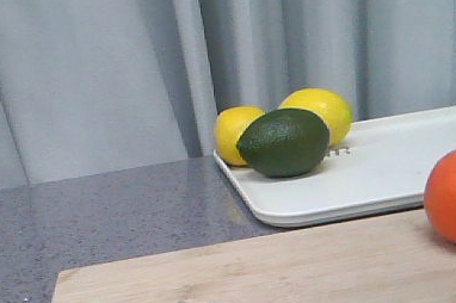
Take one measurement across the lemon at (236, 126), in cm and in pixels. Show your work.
True size ≈ 6.0 cm
Opposite edges: (224, 162), (243, 106)
Size in pixels = √((243 - 224)² + (162 - 106)²) = 59 px
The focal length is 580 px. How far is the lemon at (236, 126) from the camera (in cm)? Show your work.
Distance from the camera = focal length × true size / size in pixels = 580 × 6.0 / 59 = 59.0 cm
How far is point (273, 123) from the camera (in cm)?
53.5
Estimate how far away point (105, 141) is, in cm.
68.0
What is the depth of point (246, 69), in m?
0.702
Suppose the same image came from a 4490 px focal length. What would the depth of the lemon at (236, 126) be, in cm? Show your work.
Distance from the camera = focal length × true size / size in pixels = 4490 × 6.0 / 59 = 456.6 cm
